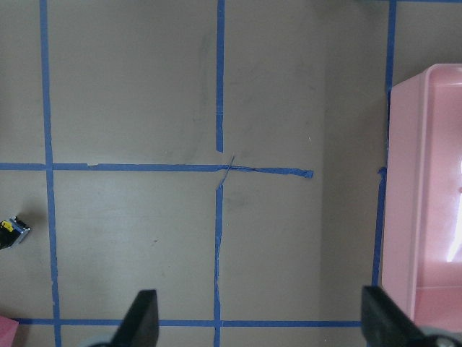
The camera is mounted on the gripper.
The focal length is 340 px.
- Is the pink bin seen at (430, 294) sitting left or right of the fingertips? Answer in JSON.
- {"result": "right"}
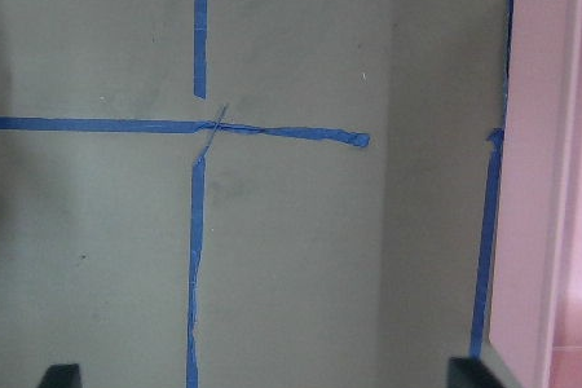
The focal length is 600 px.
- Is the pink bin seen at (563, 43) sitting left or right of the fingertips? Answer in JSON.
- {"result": "right"}
